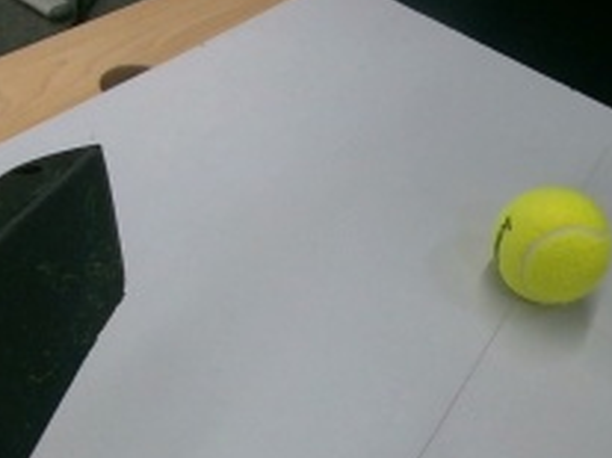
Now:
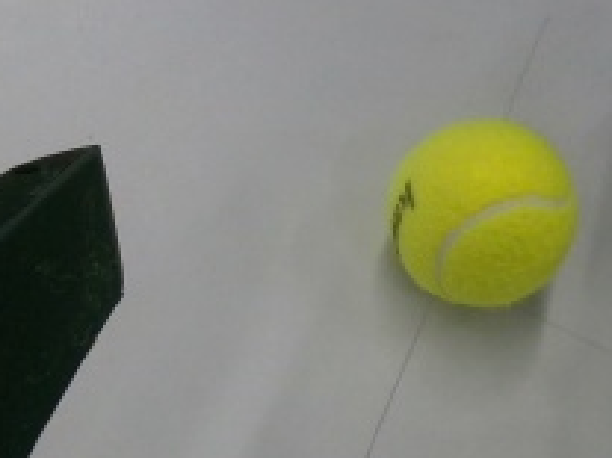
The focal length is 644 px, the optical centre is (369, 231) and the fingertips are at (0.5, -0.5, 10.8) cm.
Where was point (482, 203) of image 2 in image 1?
[552, 228]
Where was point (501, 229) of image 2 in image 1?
[562, 243]
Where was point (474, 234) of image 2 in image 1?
[546, 245]
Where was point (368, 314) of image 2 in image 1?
[472, 302]
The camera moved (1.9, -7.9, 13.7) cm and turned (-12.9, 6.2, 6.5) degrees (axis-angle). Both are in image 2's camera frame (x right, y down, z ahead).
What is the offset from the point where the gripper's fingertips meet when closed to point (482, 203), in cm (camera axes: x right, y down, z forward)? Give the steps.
In image 1: (552, 228)
Lens distortion: small
Corrected for the turn = (552, 228) rotated by (12.9, -6.2, -6.5) degrees = (473, 65)
Disparity in y = 65 - 203 = -138 px
Pixels from centre = 65 - 231 = -166 px
Depth = (focal length · move down - pixels from centre · move ahead) / disparity = (644 · (-7.9) - (-166) · 13.7) / (-138) = (-5087.6 - (-2274.2)) / (-138) = -2813.4 / (-138) = 20.4 cm
Right of the camera = (x - centre x) · depth / focal length = (482 - 369) · 20.4 / 644 = 3.6 cm
Down from the camera = (y - centre y) · depth / focal length = (203 - 231) · 20.4 / 644 = -0.9 cm
From the fingertips = (right, down, depth) - fingertips = (3.6, -0.9, 20.4) - (0.5, -0.5, 10.8) = (3.1, -0.4, 9.6) cm
Between the fingers? no
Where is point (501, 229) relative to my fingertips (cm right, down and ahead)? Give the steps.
In image 1: (562, 243)
Lens distortion: small
Corrected for the turn = (562, 243) rotated by (12.9, -6.2, -6.5) degrees = (484, 80)
Disparity in y = 80 - 229 = -149 px
Pixels from centre = 80 - 231 = -151 px
Depth = (focal length · move down - pixels from centre · move ahead) / disparity = (644 · (-7.9) - (-151) · 13.7) / (-149) = (-5087.6 - (-2068.7)) / (-149) = -3018.9 / (-149) = 20.3 cm
Right of the camera = (x - centre x) · depth / focal length = (501 - 369) · 20.3 / 644 = 4.2 cm
Down from the camera = (y - centre y) · depth / focal length = (229 - 231) · 20.3 / 644 = -0.1 cm
From the fingertips = (right, down, depth) - fingertips = (4.2, -0.1, 20.3) - (0.5, -0.5, 10.8) = (3.7, 0.4, 9.5) cm
Between the fingers? no
